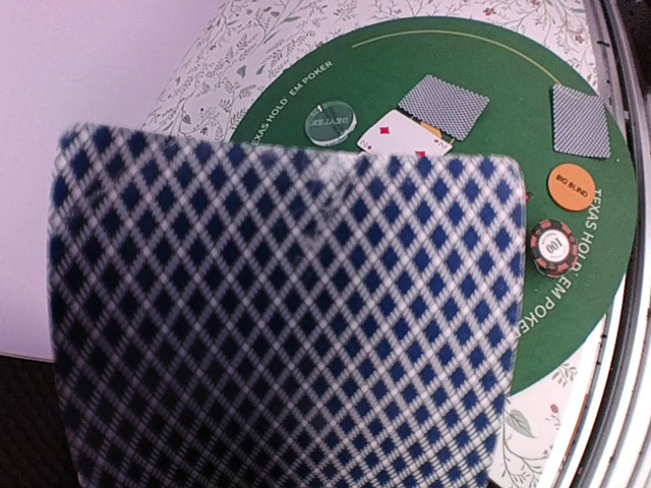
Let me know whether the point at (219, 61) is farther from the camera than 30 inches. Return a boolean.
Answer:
False
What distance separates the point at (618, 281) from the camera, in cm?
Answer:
22.4 centimeters.
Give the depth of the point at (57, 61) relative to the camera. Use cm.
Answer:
38.5 centimeters.
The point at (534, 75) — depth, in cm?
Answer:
31.2 centimeters.
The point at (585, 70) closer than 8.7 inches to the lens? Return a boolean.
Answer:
False
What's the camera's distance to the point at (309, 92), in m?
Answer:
0.422 meters.
